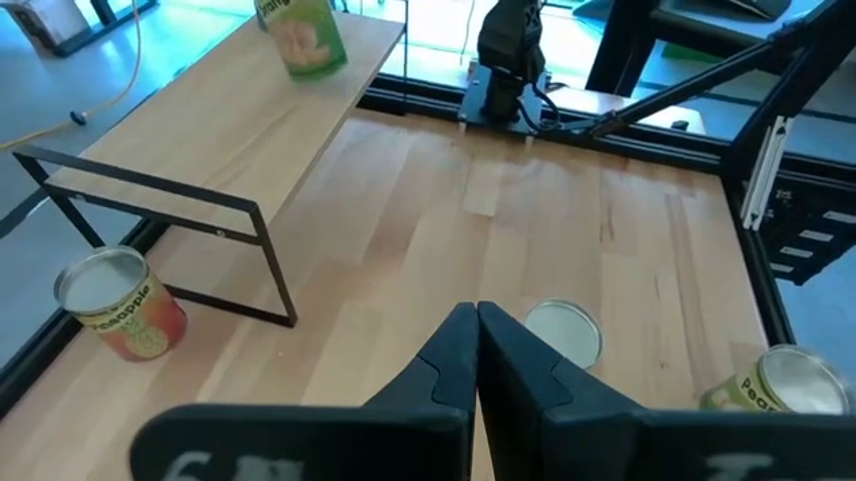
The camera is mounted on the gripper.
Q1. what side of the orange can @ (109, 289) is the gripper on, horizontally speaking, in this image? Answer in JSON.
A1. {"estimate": "right"}

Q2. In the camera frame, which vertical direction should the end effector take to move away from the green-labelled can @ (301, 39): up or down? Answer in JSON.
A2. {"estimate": "down"}

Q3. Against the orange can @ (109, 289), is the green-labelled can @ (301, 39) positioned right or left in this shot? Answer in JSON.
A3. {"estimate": "right"}

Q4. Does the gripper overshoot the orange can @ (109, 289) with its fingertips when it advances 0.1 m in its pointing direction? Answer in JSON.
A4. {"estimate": false}

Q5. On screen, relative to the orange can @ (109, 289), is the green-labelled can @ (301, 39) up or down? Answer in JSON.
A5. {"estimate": "up"}

